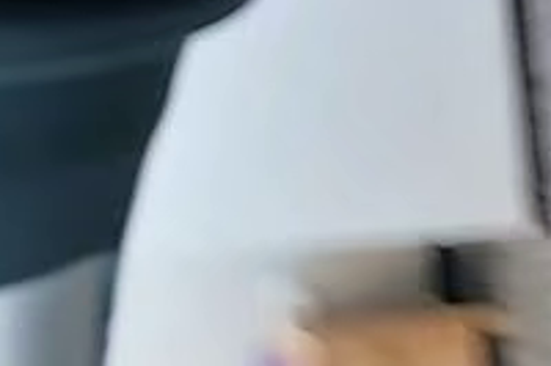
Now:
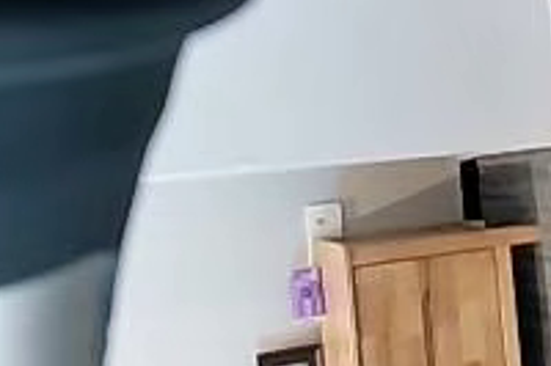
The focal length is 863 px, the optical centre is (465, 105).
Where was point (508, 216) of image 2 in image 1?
[479, 305]
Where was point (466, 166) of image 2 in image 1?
[437, 252]
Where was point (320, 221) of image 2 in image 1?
[292, 307]
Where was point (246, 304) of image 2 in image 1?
out of view
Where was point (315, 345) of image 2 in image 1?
out of view
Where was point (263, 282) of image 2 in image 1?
out of view
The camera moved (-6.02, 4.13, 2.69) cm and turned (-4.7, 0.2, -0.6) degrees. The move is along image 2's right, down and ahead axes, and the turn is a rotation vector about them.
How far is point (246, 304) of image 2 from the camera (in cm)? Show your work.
Same point in image 1: out of view, so can't triangulate
Depth ≈ 177.5 cm
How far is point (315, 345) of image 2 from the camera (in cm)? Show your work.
Same point in image 1: out of view, so can't triangulate
Depth ≈ 181.0 cm
